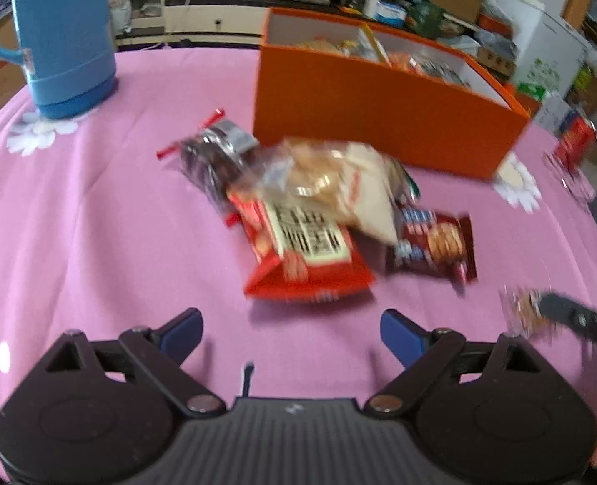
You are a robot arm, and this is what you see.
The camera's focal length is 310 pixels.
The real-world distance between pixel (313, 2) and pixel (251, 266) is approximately 152.6 centimetres.
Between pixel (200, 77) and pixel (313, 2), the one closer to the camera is pixel (200, 77).
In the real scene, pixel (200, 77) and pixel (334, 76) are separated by 22.6 centimetres, point to point.
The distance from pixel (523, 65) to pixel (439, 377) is 201.7 centimetres.
